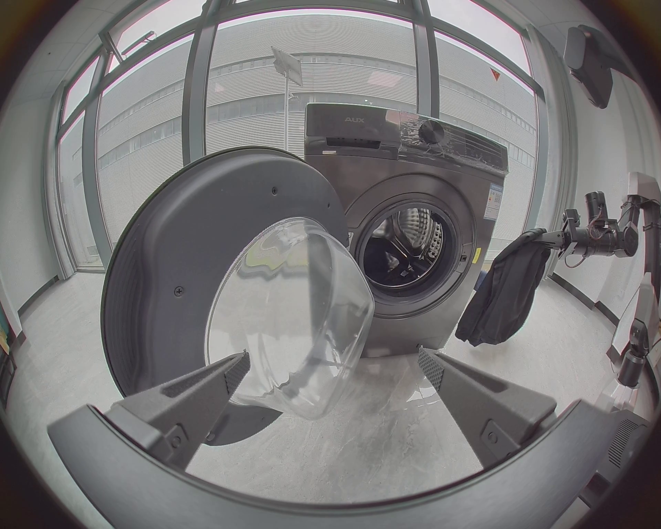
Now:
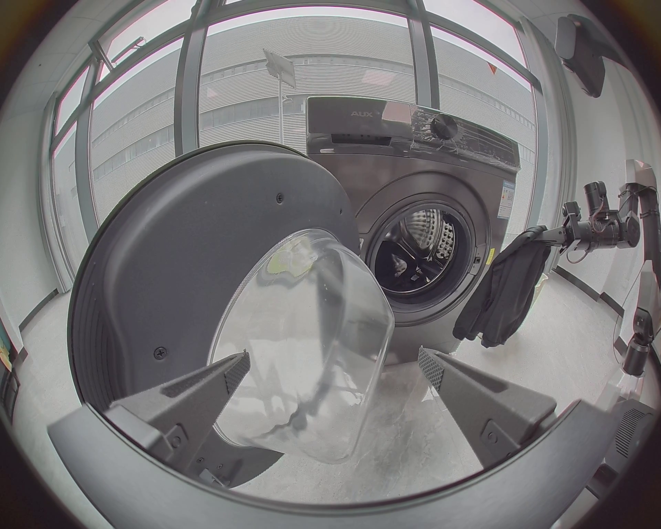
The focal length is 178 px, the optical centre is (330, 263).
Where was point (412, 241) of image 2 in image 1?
[405, 239]
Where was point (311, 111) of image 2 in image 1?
[308, 116]
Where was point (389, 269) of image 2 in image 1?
[382, 265]
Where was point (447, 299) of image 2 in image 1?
[434, 295]
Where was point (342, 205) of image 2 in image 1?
[331, 200]
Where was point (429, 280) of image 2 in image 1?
[418, 276]
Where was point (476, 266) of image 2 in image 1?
[462, 264]
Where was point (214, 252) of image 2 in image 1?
[225, 225]
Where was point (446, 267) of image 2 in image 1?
[434, 264]
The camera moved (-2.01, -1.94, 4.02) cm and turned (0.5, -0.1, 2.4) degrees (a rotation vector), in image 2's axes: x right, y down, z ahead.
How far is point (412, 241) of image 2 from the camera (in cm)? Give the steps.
Same point in image 1: (405, 239)
Lens distortion: small
Without the rotation = (405, 239) rotated by (-0.5, 0.1, -2.4) degrees = (404, 237)
Shift in x = 404 − 412 = -8 px, too small to triangulate
Depth by eye ≈ 72.4 cm
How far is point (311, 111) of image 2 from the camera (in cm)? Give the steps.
Same point in image 1: (308, 116)
Lens distortion: too large to triangulate
Depth by eye ≈ 27.5 cm
